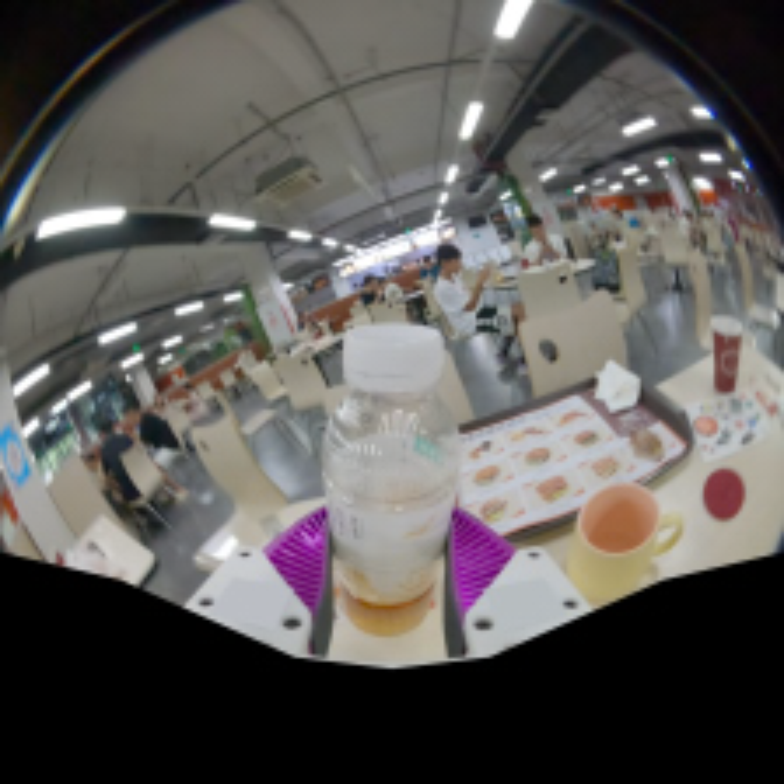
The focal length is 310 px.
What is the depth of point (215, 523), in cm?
200.8
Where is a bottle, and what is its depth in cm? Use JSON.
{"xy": [390, 446], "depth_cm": 9.8}
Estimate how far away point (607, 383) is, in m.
0.465
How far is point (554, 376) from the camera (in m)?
0.682
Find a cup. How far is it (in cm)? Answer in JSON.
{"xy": [617, 533], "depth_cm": 21.8}
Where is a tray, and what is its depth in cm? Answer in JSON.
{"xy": [652, 404], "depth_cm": 36.9}
